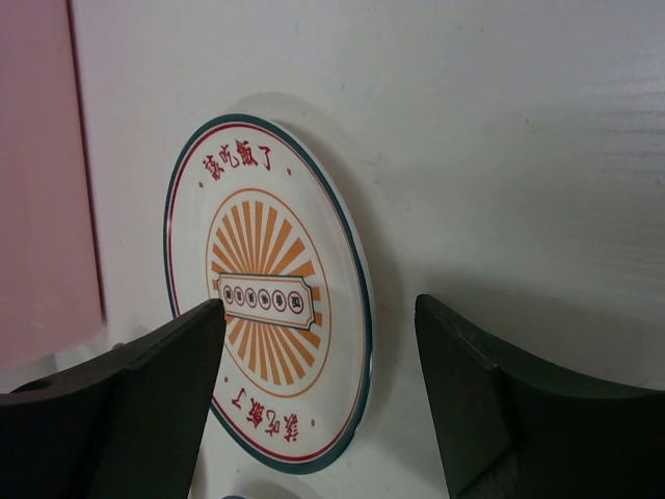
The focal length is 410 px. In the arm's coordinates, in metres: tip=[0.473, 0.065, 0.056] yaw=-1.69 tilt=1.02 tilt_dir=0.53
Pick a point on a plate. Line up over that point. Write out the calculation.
Plate: pixel (262, 236)
Going straight down, the gripper lands at: (352, 297)
Error right in the image ≈ -0.066 m
Error up in the image ≈ 0.020 m
Image right, in the arm's axes = (cos(yaw), sin(yaw)) = (cos(-1.69), sin(-1.69)) = (-0.119, -0.993)
Image up, in the arm's axes = (-sin(yaw), cos(yaw)) = (0.993, -0.119)
Move = error right * image right + error up * image up = -0.066 * (-0.119, -0.993) + 0.020 * (0.993, -0.119) = (0.028, 0.063) m
Target = tip + move = (0.473, 0.065) + (0.028, 0.063) = (0.501, 0.128) m
Length of the move = sqrt(0.028^2 + 0.063^2) = 0.069 m
Lined up before moving (within 0.02 m)? 0.069 >= 0.02, so no
